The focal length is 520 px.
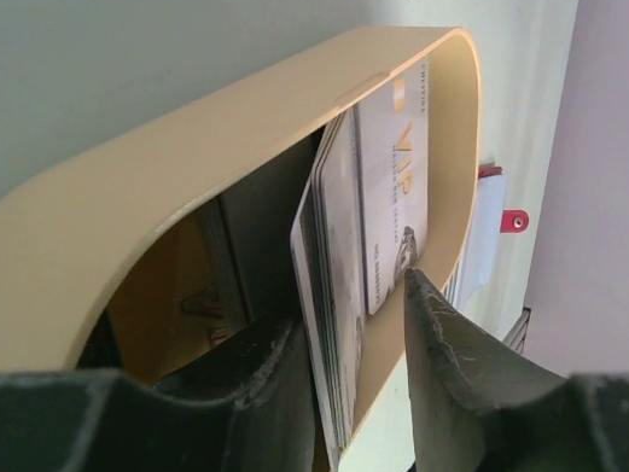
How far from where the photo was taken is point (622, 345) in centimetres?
75.4

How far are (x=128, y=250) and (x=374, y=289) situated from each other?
0.12 meters

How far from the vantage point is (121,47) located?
0.12 metres

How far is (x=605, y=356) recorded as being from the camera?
0.77 meters

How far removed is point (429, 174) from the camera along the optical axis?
0.22 m

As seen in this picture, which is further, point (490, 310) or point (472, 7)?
point (490, 310)

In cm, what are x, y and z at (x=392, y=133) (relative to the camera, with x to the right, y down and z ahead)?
(2.7, -3.5, 17.3)

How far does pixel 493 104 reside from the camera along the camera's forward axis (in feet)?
1.26

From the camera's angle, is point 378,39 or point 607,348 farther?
point 607,348

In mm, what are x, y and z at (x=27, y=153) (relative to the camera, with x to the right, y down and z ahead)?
(-54, -16, 103)

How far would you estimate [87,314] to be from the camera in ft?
0.23

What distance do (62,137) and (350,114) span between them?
0.237 ft

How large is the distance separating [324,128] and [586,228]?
29.36 inches

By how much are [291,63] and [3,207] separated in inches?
3.21

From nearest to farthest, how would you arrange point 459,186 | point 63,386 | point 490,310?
point 63,386 < point 459,186 < point 490,310

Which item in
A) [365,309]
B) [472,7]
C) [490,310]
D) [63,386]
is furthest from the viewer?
[490,310]

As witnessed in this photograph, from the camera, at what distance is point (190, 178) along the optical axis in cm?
8.7

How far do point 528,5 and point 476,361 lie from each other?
433 millimetres

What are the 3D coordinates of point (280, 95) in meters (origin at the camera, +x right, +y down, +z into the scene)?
(-0.007, -0.032, 0.119)

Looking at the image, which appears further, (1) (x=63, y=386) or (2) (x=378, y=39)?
(2) (x=378, y=39)

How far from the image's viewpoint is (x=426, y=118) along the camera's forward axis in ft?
0.65

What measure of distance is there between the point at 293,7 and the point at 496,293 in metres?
0.46

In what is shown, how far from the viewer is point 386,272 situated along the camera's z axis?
0.19m
